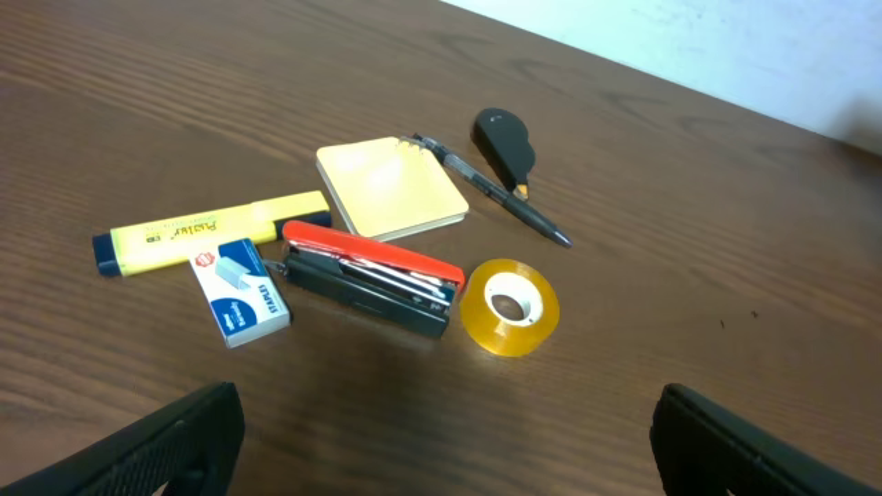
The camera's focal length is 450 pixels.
To center the gripper on the pen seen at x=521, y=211, go left or right?
Answer: Right
How far in the gripper's pointing direction does the yellow spiral-bound notebook lie beyond the fingertips (cm)?
Answer: Approximately 20.8 centimeters
What lateral offset separates the red-and-black stapler seen at x=400, y=284 from the gripper's fingertips (cm)?
Answer: Left: 2.3 centimeters
In this picture, the yellow spiral-bound notebook is left of the gripper or right?
Answer: Left
The yellow highlighter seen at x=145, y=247 is how far from the camera (cm)?
Answer: Approximately 22.1 centimeters
Distance of the tape roll from the gripper fingertips (cm)?
Answer: Approximately 17.4 centimeters
The pen: still ahead of the fingertips after they advance 47 centimeters in the direction they face? (yes/no)
Answer: No
Which way must you shift to be aligned with the yellow highlighter: left or right?
Answer: Left
